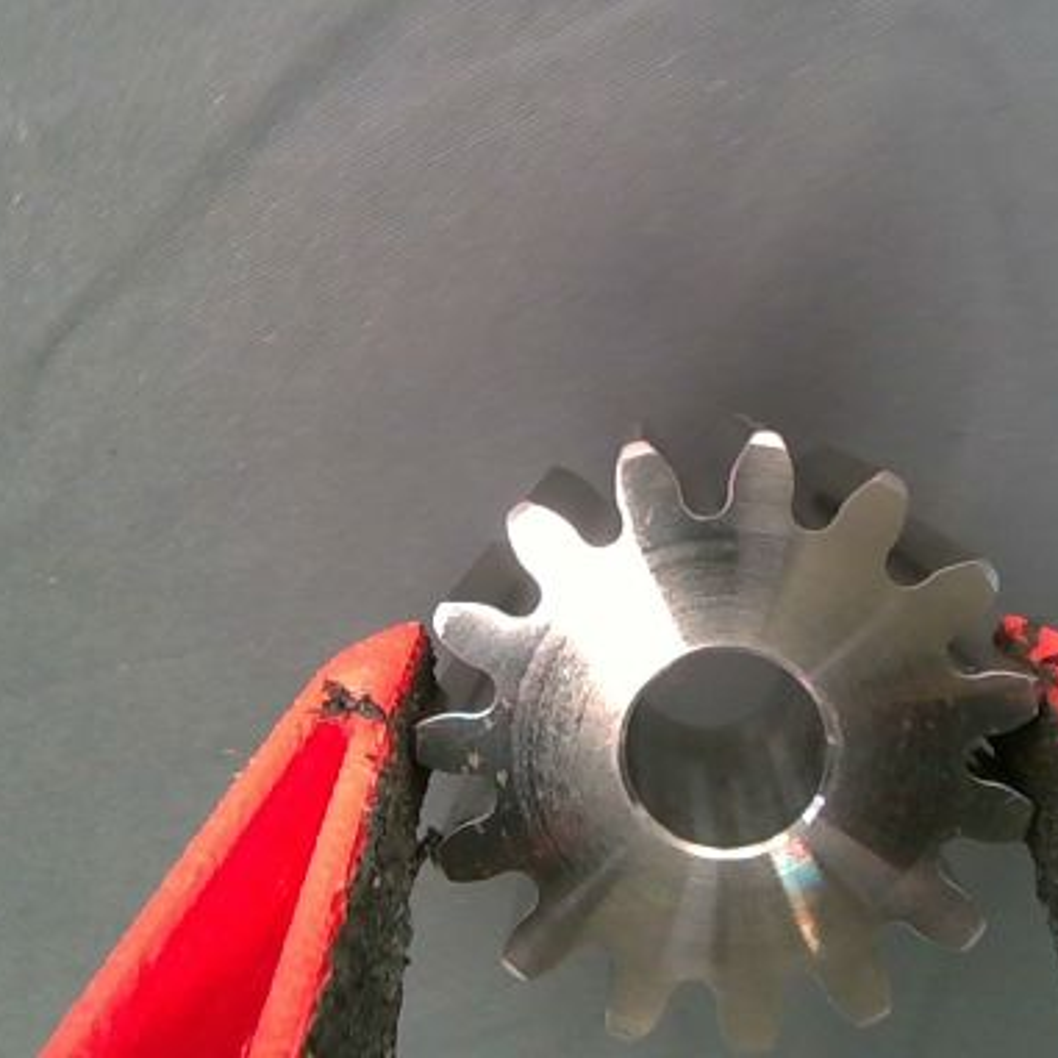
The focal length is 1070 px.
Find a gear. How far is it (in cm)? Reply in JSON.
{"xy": [745, 851], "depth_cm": 8.1}
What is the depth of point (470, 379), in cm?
14.9
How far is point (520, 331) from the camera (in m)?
0.148
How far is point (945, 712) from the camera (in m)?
0.080
